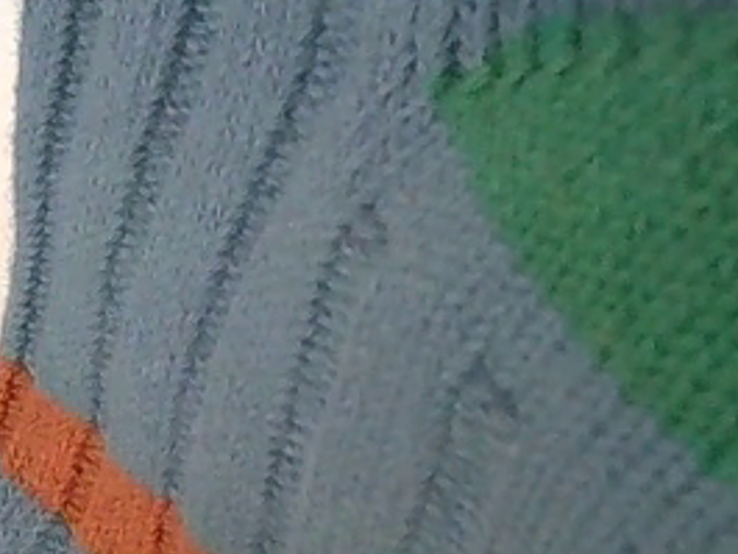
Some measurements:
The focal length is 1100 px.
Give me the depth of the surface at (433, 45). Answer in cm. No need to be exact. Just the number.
7
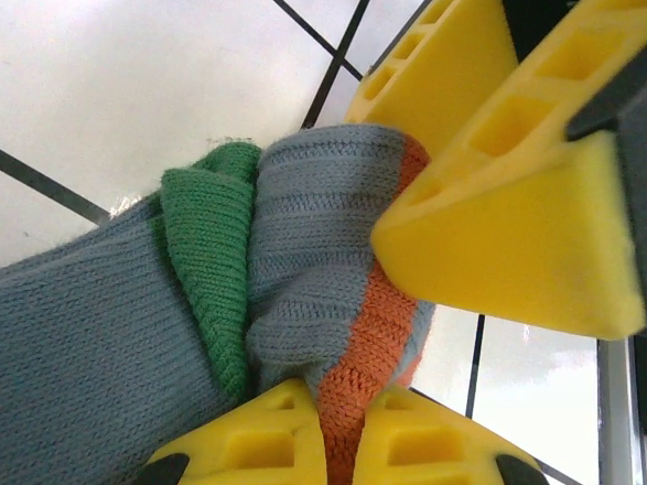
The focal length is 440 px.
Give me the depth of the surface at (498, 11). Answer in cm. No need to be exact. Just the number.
10
